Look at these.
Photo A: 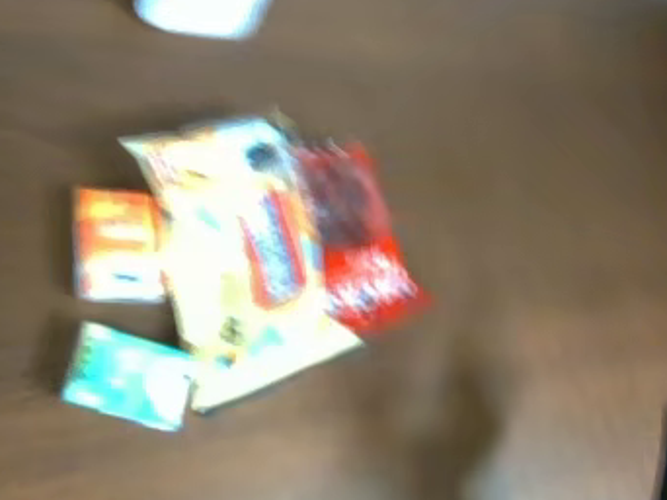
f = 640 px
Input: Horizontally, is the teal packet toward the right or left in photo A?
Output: Left
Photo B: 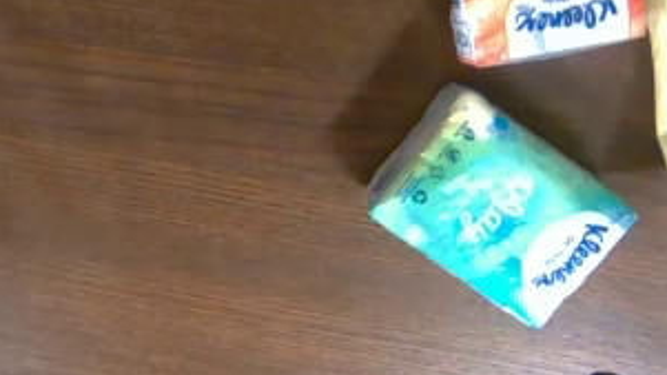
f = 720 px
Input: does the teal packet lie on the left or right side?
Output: Right
